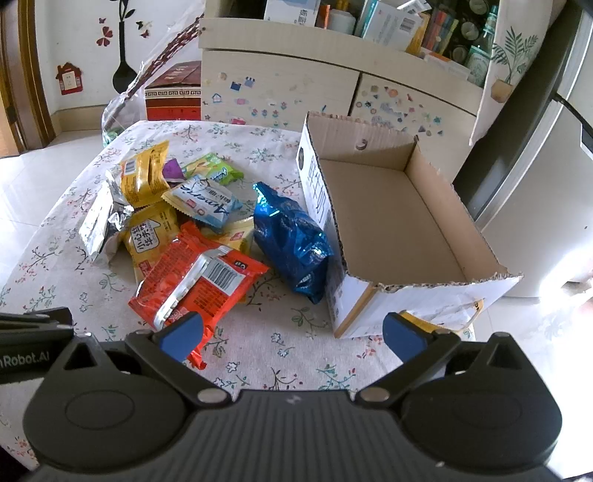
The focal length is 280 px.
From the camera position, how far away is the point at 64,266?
23.1 cm

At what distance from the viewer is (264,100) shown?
421 mm

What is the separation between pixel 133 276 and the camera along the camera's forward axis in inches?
9.52

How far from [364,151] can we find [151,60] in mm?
740

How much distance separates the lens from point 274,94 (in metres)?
0.412

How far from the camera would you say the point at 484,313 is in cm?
62.0

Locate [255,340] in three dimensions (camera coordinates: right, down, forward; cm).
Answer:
(-3.2, 7.7, 22.7)

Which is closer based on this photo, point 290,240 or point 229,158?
point 290,240

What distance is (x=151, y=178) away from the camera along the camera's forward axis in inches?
10.10

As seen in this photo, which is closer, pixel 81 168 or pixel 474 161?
pixel 474 161

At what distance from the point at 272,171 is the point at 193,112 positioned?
1.301 feet

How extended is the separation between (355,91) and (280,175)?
20.5cm

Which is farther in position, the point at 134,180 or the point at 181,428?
the point at 134,180

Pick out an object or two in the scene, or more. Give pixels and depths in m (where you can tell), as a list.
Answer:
- blue foil bag (292, 244): 0.216 m
- red-orange packet (196, 278): 0.207 m
- grey appliance (537, 185)
- silver foil bag (98, 226): 0.222 m
- cream cabinet (281, 85): 0.398 m

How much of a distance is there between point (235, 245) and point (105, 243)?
13.1 centimetres

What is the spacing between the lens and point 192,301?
198 mm

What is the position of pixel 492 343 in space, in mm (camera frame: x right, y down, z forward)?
(64, 30, 68)

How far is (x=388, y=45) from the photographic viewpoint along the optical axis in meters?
0.332
